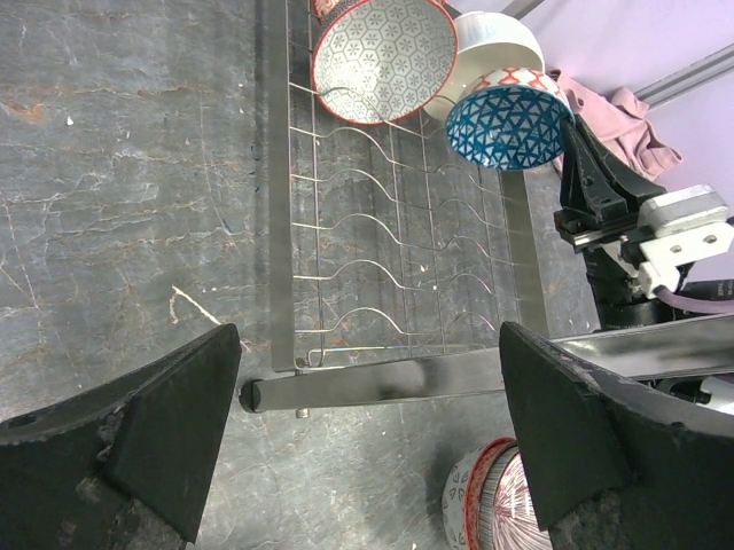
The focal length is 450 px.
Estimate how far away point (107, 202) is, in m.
0.283
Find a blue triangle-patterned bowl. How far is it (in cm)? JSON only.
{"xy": [502, 126], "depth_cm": 41.3}
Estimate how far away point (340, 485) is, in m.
0.341
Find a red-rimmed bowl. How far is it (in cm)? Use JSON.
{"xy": [462, 492], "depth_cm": 34.7}
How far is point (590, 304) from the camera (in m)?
0.665
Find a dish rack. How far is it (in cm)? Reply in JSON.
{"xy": [404, 257], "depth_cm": 44.1}
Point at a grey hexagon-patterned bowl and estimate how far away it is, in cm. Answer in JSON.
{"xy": [385, 52], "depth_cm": 37.3}
